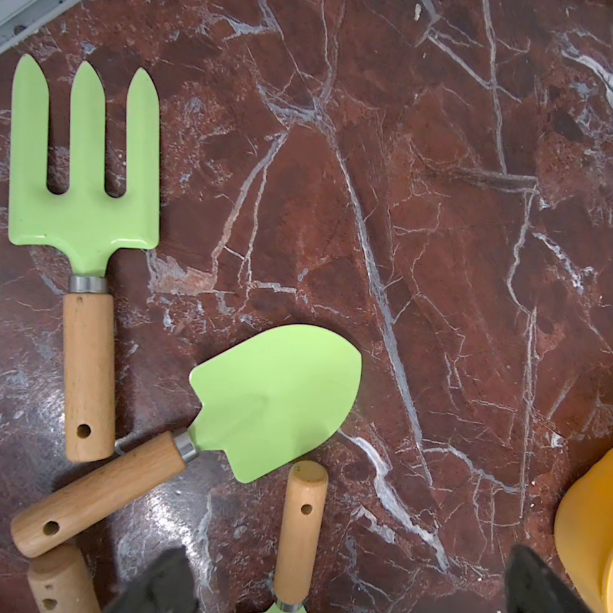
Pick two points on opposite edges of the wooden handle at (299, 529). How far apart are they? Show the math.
Actual span ≈ 8.7 cm
Edges: (287, 604), (311, 461)
Span in pixels = √((311 − 287)² + (604 − 461)²) = 145 px
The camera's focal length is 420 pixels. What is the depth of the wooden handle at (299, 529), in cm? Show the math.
Distance from the camera = focal length × actual span / span in pixels = 420 × 8.7 / 145 = 25.2 cm
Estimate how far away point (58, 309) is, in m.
0.23
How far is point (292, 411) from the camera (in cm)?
25.6
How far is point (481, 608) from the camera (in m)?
0.30
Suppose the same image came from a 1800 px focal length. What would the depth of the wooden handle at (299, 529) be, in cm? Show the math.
Distance from the camera = focal length × actual span / span in pixels = 1800 × 8.7 / 145 = 108.0 cm
